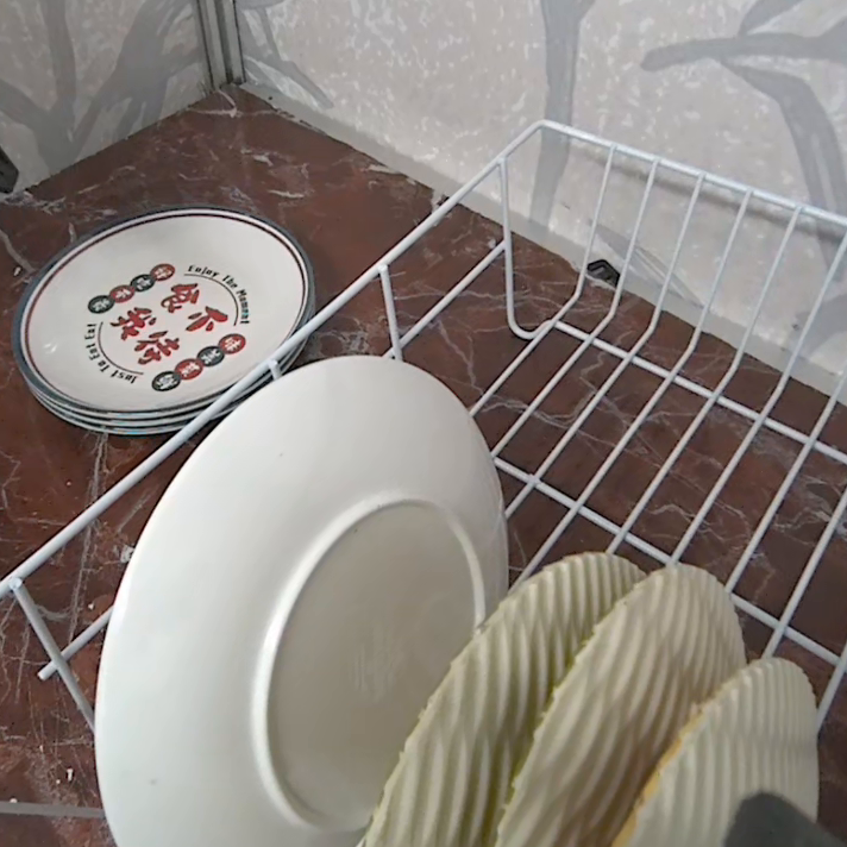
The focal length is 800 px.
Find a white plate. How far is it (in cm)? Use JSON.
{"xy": [168, 306], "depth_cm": 56.0}
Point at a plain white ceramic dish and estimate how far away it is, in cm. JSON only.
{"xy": [311, 588], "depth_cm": 26.3}
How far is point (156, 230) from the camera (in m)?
0.60
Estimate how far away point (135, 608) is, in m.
0.24
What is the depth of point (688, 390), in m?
0.49
